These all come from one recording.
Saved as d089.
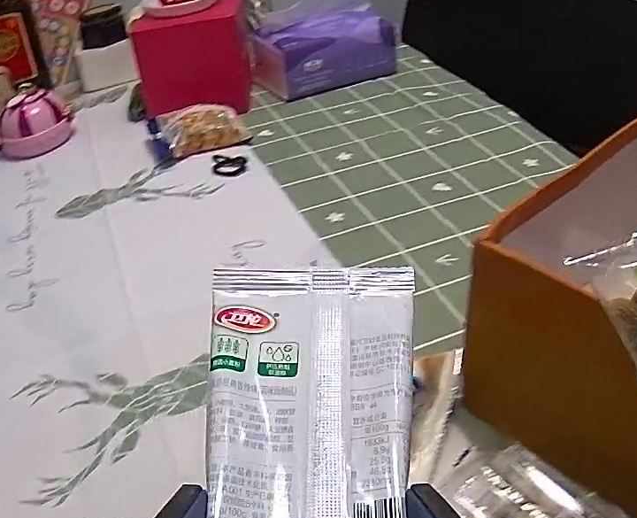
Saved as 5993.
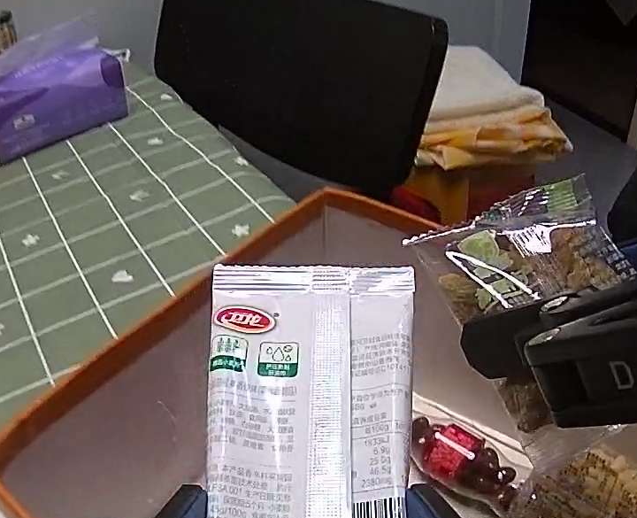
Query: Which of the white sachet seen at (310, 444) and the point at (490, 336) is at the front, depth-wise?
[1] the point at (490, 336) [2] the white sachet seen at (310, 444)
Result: [2]
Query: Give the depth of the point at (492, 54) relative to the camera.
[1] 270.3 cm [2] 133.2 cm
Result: [2]
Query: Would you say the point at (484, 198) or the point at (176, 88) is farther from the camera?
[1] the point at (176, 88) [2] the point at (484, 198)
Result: [2]
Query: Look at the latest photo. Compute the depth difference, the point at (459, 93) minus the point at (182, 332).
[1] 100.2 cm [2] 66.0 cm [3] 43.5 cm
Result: [2]
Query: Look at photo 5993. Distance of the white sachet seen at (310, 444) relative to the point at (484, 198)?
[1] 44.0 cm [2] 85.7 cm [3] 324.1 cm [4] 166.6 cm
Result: [2]
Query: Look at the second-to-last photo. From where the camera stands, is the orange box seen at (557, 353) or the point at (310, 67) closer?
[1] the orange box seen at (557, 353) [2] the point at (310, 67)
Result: [1]
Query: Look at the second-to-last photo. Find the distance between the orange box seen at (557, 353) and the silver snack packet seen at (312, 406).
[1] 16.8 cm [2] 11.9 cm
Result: [1]
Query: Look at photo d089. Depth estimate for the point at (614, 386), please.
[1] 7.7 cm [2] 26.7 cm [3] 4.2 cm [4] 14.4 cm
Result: [2]
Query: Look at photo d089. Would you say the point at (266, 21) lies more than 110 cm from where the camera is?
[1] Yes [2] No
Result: [2]
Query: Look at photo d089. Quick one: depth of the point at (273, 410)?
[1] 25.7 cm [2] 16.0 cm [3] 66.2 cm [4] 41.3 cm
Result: [2]
